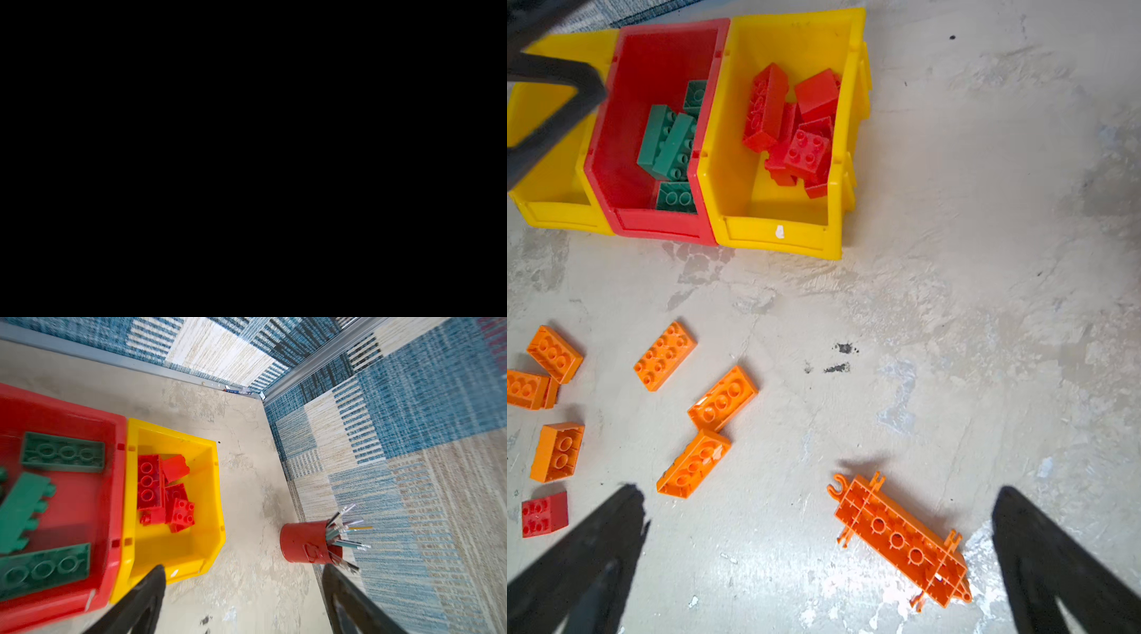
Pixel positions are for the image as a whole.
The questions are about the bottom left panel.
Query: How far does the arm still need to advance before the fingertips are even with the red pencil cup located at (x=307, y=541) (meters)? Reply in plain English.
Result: Along the gripper's pointing direction, the red pencil cup located at (x=307, y=541) lies ahead of the fingertips by 0.227 meters.
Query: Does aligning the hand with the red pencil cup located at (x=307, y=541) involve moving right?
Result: Yes
